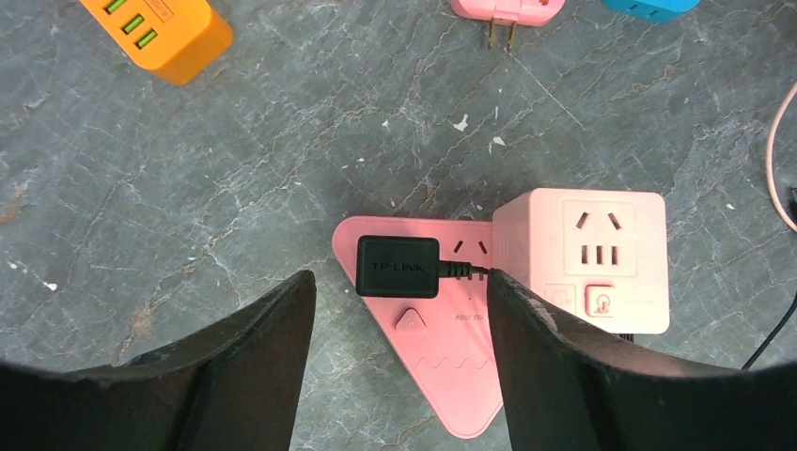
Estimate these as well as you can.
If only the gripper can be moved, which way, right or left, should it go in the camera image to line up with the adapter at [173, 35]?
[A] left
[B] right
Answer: A
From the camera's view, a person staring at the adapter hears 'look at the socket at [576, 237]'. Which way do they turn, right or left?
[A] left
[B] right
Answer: B
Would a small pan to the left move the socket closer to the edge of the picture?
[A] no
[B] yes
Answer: B
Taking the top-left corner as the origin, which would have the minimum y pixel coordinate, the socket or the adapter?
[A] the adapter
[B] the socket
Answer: A
